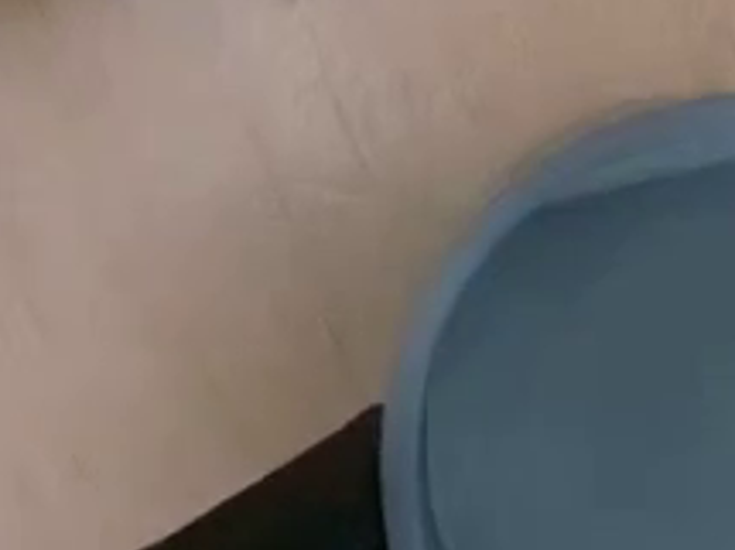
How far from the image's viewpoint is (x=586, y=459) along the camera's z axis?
9.6 centimetres

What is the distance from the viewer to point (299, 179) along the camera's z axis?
0.12 m

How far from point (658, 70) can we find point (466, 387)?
39 mm

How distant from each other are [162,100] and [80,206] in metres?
0.01

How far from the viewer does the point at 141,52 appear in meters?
0.12

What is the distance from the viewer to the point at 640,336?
94 mm

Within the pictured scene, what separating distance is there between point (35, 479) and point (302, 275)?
0.117 ft

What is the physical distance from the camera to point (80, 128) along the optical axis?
0.395 ft

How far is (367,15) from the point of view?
11.4cm

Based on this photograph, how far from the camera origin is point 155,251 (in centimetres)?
12.1

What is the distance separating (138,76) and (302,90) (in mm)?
16

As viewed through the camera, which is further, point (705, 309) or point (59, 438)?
point (59, 438)

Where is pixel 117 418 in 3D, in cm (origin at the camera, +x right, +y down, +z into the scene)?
(-2.5, 1.5, 12.5)

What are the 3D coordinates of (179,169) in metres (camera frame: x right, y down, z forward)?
(-0.018, -0.011, 0.119)

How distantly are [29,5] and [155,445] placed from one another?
4.6 centimetres

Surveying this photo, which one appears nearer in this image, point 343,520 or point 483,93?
point 343,520

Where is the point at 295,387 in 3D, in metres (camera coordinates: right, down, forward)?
(-0.007, 0.012, 0.121)

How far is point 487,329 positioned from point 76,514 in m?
0.06

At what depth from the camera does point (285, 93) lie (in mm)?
116

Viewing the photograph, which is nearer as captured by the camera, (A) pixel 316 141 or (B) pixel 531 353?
(B) pixel 531 353

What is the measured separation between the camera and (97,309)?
12.3 cm
